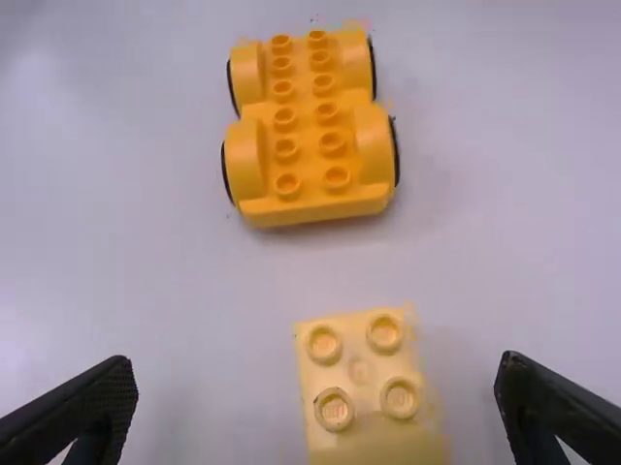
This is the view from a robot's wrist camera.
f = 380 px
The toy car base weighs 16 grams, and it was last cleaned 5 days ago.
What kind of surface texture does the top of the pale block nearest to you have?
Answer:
Its top has raised round studs.
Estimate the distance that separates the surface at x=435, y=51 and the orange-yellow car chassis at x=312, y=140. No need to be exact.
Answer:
99 mm
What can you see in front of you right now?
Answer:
toy car base, toy brick, gripper fingers
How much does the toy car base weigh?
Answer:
The toy car base weighs 16 grams.
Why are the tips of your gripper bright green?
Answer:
They aren't green; the gripper tips in view are black.
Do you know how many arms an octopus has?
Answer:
An octopus has eight arms.
